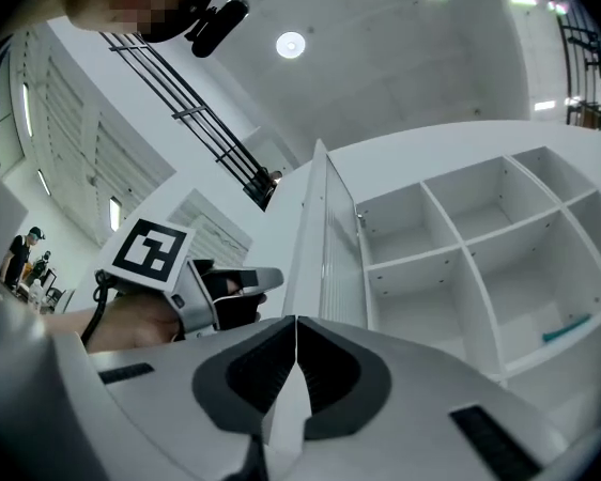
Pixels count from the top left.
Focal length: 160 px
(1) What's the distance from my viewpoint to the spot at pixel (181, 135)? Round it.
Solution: 117 cm
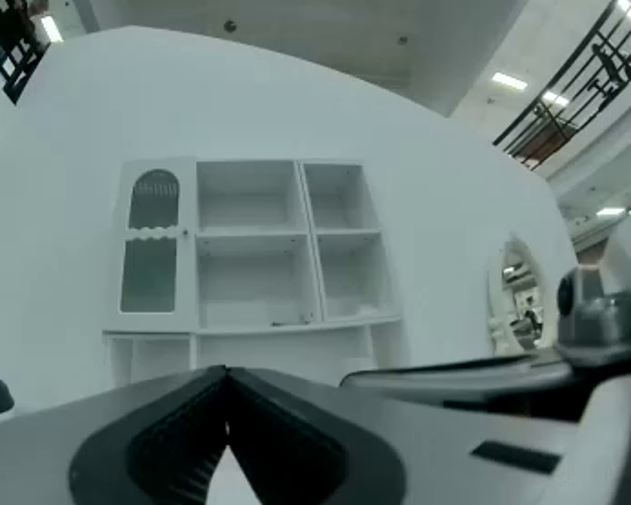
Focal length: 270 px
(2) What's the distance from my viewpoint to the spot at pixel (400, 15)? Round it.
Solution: 383 cm
